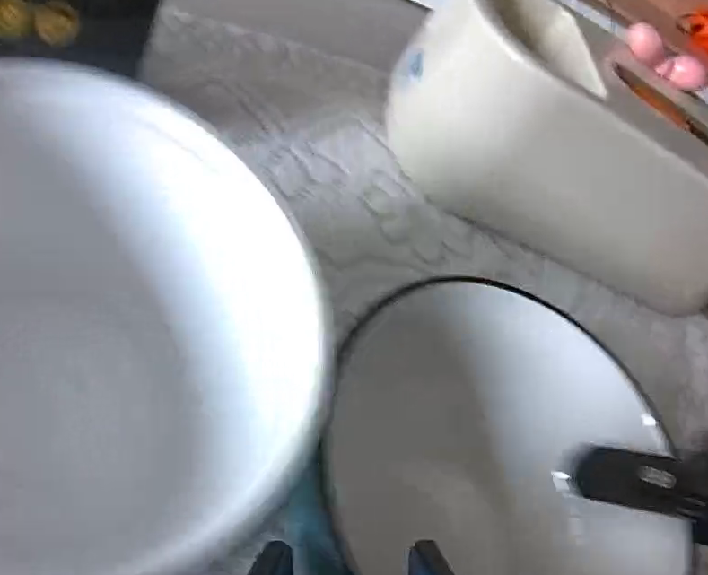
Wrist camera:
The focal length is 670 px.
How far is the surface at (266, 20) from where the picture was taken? about 1228 millimetres
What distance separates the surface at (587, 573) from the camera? about 196 millimetres
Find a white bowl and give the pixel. (24, 333)
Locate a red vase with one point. not in view
